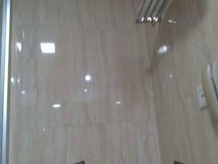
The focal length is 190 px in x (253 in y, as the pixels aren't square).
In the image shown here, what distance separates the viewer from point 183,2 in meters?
1.162

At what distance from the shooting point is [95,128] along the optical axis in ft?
4.582

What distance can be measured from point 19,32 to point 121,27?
0.821 metres

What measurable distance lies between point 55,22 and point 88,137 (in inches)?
29.25

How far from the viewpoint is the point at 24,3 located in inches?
60.74

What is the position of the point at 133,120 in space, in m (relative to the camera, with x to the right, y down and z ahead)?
(0.199, 0.233, 1.476)

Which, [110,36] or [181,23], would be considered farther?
[110,36]

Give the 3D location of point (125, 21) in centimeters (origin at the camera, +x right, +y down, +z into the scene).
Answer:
(15.7, -40.4, 170.8)

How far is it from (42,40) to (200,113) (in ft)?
3.903

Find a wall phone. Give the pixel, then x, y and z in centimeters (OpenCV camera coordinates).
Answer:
(217,93), at (50.5, 3.9, 83.6)

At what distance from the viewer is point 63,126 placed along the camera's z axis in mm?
1353

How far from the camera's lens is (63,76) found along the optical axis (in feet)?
4.767

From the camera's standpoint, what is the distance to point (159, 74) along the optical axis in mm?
1454

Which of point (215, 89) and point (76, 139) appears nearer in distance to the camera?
point (215, 89)

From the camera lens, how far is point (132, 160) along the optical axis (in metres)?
1.386

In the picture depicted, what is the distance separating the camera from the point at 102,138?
138.9cm

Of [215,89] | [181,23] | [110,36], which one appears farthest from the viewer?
[110,36]

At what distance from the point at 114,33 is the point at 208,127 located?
98.5cm
